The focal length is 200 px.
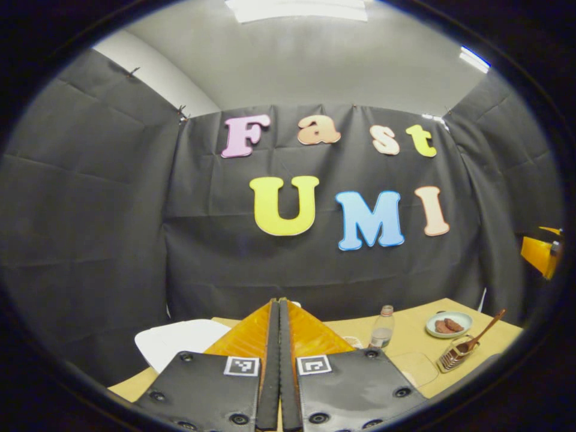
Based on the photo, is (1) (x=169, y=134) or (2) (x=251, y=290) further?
(1) (x=169, y=134)

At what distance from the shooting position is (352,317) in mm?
827

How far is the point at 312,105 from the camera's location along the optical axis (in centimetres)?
111.7

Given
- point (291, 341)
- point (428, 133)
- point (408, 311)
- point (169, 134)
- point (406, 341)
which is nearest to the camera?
point (291, 341)

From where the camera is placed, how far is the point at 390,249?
85.3 centimetres

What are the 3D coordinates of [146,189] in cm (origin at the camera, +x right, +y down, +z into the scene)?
(-80.0, -17.3, 86.1)

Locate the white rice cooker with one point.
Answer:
(180, 341)

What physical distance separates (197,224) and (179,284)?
0.42m

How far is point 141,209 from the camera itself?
2.707 feet

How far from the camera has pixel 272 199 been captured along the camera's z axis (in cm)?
95.8

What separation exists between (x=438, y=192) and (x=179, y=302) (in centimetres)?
169.2

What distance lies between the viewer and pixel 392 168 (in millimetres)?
929

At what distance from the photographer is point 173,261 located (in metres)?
0.94

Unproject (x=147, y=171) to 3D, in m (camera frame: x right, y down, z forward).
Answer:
(-0.808, -0.297, 0.869)

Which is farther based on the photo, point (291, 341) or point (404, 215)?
point (404, 215)

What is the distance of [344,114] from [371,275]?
1.10 m

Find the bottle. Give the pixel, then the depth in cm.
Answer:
[382,327], 37.2 cm

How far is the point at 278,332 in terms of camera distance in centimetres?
8.6

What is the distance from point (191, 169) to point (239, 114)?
558 millimetres
